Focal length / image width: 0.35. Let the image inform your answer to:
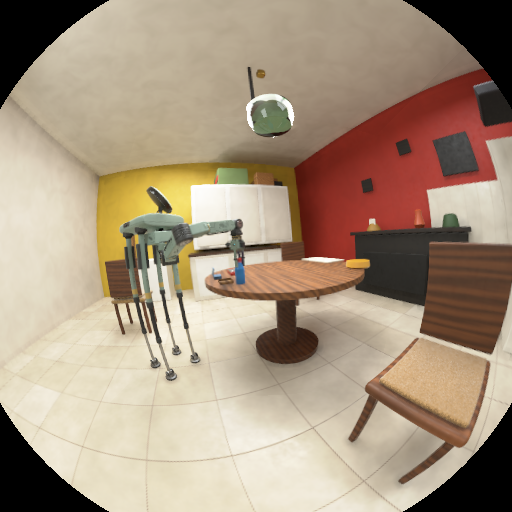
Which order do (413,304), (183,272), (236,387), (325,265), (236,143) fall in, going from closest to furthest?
(236,387)
(325,265)
(413,304)
(236,143)
(183,272)

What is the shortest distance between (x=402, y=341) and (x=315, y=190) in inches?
152.24

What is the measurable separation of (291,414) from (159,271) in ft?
4.74

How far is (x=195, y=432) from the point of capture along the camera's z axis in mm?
594

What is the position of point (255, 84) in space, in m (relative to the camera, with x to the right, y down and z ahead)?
(-0.007, -2.325, 1.613)

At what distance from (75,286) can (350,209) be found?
5741mm

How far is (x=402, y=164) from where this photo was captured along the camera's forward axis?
1.84 meters

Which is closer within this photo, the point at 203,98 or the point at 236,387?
the point at 236,387

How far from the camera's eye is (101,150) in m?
2.14

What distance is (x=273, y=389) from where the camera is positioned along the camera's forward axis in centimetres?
97.4

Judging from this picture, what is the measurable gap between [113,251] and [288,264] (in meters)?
4.14

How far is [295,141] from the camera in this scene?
3.29 m

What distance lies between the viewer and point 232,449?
501mm

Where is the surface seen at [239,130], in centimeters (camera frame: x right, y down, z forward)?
(-31.4, -239.0, 279.5)

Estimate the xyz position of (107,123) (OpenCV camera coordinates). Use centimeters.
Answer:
(-238.6, -212.9, 155.2)

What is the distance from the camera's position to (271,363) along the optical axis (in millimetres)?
1283

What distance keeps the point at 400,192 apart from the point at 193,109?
3488mm

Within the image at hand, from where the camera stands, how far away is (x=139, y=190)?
3518 millimetres

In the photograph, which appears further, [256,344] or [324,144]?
[324,144]

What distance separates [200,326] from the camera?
206.6cm

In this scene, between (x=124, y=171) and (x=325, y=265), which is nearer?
(x=325, y=265)

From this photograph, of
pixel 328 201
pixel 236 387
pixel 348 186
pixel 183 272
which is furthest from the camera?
pixel 183 272

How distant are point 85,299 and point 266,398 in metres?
3.98
